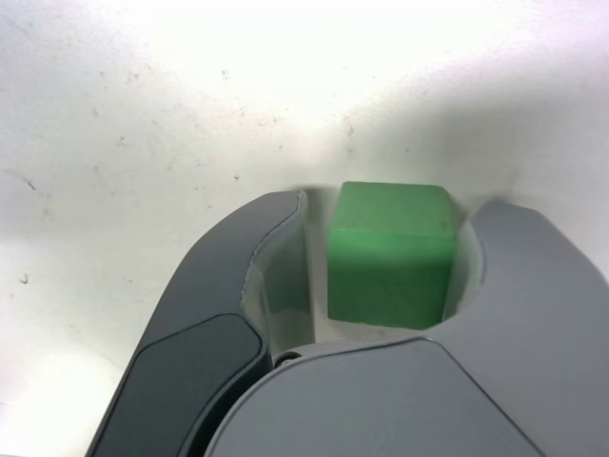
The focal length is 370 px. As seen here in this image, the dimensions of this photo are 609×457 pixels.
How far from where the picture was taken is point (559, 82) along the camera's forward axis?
12.0 cm

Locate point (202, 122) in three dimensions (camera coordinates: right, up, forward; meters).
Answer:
(-0.041, 0.044, 0.153)

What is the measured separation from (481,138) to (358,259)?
67 millimetres

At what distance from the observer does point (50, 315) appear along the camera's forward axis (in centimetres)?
24.2

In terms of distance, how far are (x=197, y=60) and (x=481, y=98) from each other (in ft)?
0.341

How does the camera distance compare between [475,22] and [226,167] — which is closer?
[475,22]

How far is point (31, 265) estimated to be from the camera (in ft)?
0.723

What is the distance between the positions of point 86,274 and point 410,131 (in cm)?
19.3

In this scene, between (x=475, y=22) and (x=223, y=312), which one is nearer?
(x=223, y=312)

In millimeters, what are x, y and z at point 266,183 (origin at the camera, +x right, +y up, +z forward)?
(-15, 20, 160)

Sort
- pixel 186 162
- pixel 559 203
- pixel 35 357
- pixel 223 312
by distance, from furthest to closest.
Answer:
pixel 35 357 → pixel 186 162 → pixel 559 203 → pixel 223 312

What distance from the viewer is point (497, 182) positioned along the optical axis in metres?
0.140

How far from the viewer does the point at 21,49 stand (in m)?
0.153

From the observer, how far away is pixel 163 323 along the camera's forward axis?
2.97 inches

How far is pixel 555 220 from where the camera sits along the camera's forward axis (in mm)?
142

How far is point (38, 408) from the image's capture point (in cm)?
31.2

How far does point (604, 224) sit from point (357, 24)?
0.386 ft

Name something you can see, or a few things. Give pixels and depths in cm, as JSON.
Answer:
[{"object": "green cube", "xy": [390, 255], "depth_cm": 11.0}]
